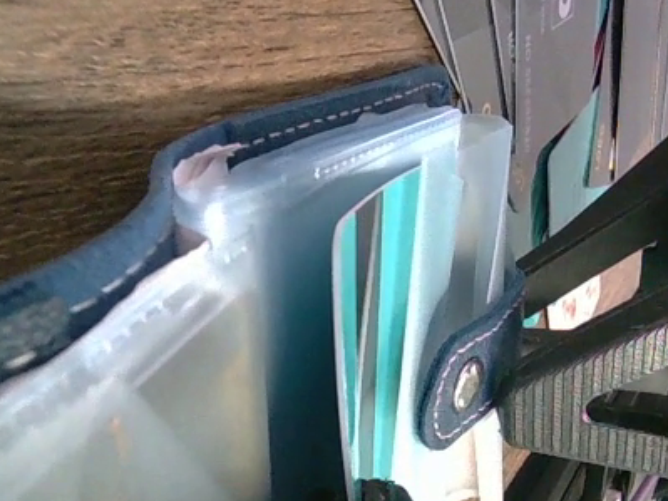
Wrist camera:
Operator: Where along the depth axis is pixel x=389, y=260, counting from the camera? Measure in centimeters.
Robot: 9.2 centimeters.
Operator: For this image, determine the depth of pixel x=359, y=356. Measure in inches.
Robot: 3.5 inches.
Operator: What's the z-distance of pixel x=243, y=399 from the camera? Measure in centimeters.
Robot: 7.5 centimeters.
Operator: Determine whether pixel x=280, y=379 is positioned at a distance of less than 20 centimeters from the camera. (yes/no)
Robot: Yes.
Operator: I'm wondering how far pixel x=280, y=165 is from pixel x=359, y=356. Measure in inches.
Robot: 1.1 inches.
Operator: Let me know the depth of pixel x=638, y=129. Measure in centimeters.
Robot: 26.1 centimeters.
